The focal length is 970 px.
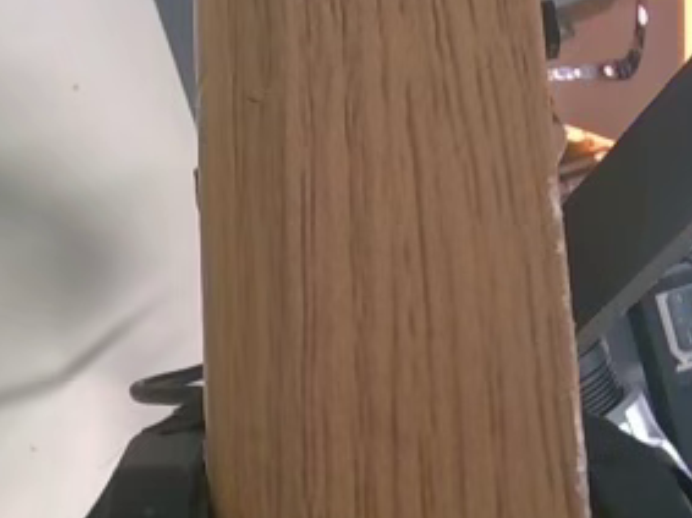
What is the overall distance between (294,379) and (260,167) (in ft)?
0.062

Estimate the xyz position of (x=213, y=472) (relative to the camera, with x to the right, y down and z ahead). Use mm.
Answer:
(-10, 17, 74)

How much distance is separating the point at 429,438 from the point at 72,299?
308 millimetres

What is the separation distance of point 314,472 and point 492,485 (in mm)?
13

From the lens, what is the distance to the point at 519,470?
0.069m

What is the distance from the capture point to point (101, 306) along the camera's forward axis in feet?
1.249

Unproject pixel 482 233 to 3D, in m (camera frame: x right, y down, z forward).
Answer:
(0.011, -0.002, 0.077)

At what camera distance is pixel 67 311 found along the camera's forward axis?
0.350 meters

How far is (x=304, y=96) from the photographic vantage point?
0.265ft

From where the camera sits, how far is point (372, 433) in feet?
0.228

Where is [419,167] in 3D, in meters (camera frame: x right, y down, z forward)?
(0.006, -0.007, 0.079)

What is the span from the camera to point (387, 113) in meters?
0.080

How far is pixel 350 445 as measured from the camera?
0.069 metres

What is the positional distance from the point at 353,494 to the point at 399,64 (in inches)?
1.42

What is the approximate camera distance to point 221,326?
78 mm

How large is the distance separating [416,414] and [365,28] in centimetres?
3.3

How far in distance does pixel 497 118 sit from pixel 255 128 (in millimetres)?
20

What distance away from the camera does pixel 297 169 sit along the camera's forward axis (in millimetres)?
78
